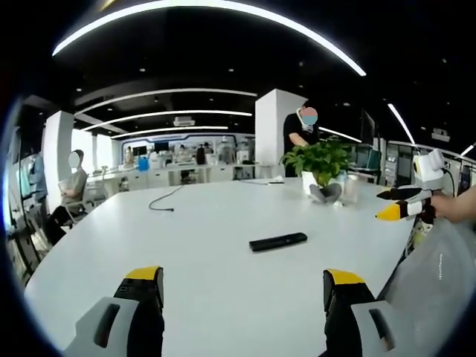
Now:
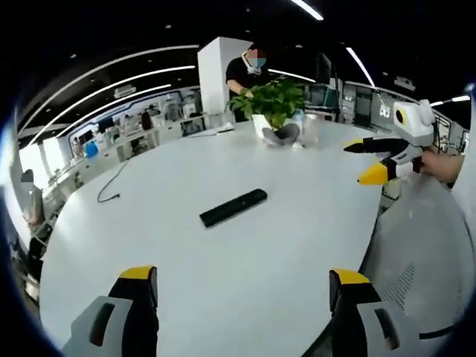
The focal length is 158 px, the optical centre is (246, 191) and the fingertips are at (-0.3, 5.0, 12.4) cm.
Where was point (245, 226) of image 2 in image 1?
[286, 257]
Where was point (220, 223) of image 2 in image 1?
[266, 251]
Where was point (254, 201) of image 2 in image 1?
[296, 241]
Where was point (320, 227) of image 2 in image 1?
[347, 267]
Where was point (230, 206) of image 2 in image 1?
[276, 241]
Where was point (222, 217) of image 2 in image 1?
[268, 247]
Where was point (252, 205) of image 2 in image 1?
[294, 243]
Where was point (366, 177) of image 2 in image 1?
[382, 213]
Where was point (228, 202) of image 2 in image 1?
[275, 237]
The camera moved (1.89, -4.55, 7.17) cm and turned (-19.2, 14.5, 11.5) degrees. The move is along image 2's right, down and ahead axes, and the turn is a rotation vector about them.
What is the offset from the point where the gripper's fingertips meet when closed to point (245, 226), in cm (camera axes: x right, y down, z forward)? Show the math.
Match in image 1: (286, 257)
Lens distortion: too large to triangulate
Depth ≈ 28.9 cm
Right of the camera = (x - centre x) * depth / focal length = (245 - 246) * 28.9 / 158 = -0.2 cm
Down from the camera = (y - centre y) * depth / focal length = (226 - 191) * 28.9 / 158 = 6.4 cm
Offset = (right, down, depth) - fingertips = (-0.2, 6.4, 28.9) - (-0.3, 5.0, 12.4) = (0.1, 1.4, 16.5) cm
Between the fingers? no
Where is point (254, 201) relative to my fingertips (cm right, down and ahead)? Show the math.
Match in image 1: (296, 241)
Lens distortion: too large to triangulate
Depth ≈ 33.4 cm
Right of the camera = (x - centre x) * depth / focal length = (254 - 246) * 33.4 / 158 = 1.7 cm
Down from the camera = (y - centre y) * depth / focal length = (201 - 191) * 33.4 / 158 = 2.1 cm
Offset = (right, down, depth) - fingertips = (1.7, 2.1, 33.4) - (-0.3, 5.0, 12.4) = (2.0, -2.9, 21.0) cm
Between the fingers? no
